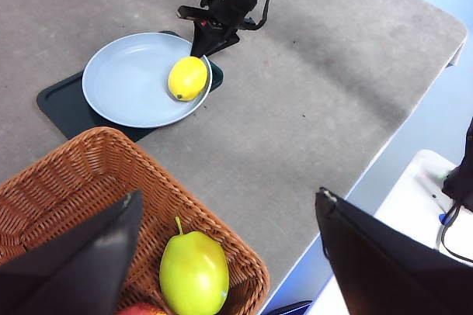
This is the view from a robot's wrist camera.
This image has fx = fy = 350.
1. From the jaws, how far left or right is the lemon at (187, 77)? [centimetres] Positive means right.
-6.6
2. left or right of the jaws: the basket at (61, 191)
left
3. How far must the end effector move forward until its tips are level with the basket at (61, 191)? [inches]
10.8
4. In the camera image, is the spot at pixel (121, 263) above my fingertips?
no
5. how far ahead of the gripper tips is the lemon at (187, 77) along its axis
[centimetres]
42.4
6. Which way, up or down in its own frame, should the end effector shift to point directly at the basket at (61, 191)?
down
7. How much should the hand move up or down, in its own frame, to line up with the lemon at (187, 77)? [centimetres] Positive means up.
-4.4
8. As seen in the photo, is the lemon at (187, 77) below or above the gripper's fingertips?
above
